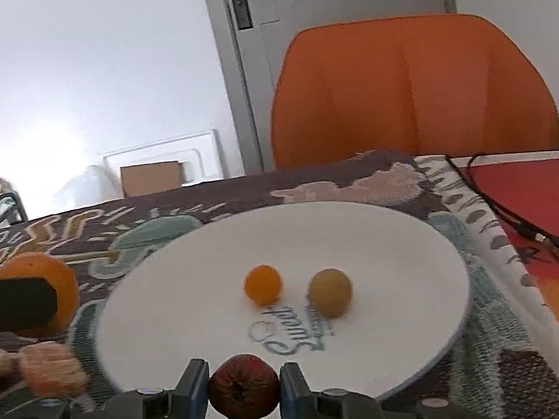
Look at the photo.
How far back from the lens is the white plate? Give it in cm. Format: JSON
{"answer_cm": 29}

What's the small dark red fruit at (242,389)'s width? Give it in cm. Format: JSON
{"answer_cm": 2}

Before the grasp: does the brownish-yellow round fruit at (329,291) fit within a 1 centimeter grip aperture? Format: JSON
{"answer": false}

